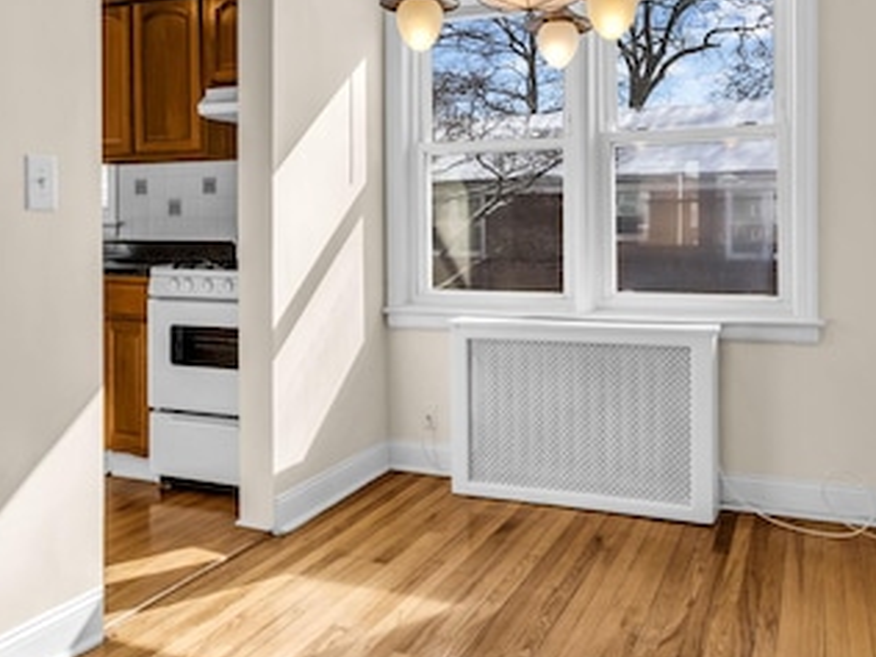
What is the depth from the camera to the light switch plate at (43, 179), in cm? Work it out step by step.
Edges: (41, 154), (42, 212)
Actual size parallel to the image plane ≈ 14.9 cm
Size in the image = √((42 - 41)² + (212 - 154)²) = 58 px
Focal length ≈ 870 px
Distance from the camera = focal length × actual size / size in the image = 870 × 14.9 / 58 = 223.5 cm
